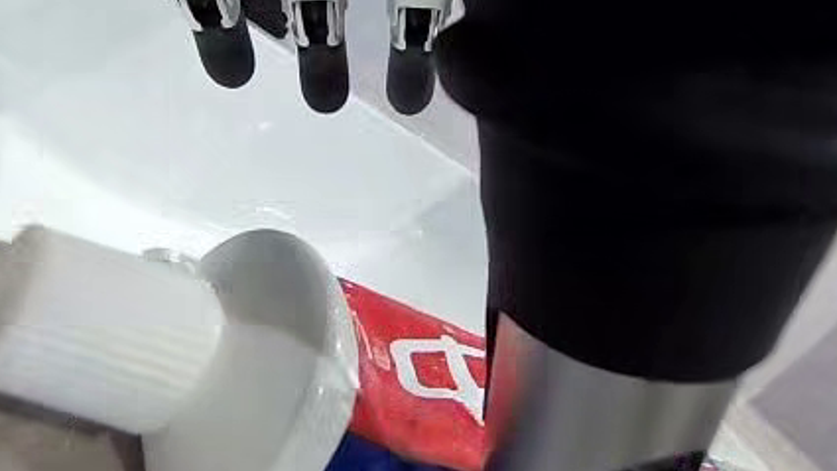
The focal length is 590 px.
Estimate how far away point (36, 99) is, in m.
0.308
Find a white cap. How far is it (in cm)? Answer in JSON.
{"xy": [95, 334], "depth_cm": 8.5}
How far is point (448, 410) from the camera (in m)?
0.119
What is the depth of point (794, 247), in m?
0.064
